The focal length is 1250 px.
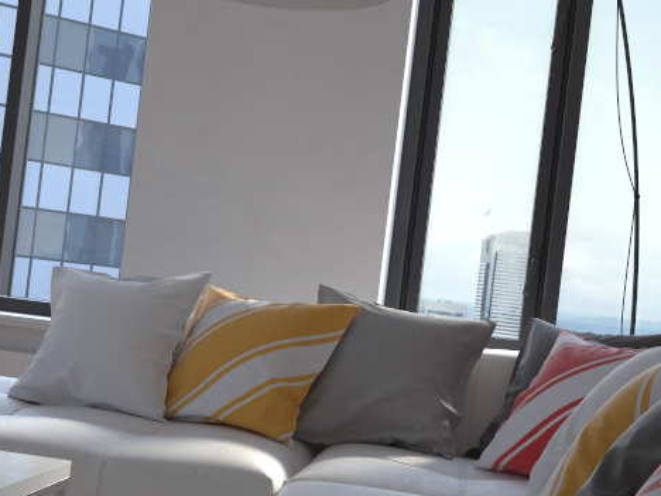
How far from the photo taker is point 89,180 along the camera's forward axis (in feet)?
17.5

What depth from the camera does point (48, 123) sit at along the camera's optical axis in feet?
17.6

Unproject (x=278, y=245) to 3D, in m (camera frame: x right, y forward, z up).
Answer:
(-0.20, 4.75, 0.01)

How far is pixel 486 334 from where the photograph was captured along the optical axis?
145 inches

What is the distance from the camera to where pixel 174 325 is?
12.0 feet

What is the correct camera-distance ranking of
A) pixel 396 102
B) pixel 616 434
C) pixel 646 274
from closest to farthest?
pixel 616 434 → pixel 396 102 → pixel 646 274

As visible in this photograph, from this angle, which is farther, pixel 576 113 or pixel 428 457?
pixel 576 113

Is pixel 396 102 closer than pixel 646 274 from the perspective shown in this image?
Yes

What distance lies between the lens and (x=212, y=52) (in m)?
4.81

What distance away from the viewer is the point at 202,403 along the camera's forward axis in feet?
11.4

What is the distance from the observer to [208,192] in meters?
4.78

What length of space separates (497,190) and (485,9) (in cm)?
74

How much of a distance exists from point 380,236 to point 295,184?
0.38m

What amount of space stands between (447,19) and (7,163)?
1.92 meters

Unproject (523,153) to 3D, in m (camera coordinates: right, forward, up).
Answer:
(0.78, 5.11, 0.38)

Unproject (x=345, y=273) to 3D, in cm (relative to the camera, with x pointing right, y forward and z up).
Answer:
(6, 471, -10)

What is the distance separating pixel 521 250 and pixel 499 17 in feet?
3.14

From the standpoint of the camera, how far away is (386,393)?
3.47 metres

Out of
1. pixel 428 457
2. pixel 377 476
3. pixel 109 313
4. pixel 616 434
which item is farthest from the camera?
pixel 109 313

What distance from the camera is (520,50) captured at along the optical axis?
513cm

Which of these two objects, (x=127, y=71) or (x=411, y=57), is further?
(x=127, y=71)

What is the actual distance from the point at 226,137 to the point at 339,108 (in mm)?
447

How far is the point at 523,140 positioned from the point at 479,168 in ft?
0.69
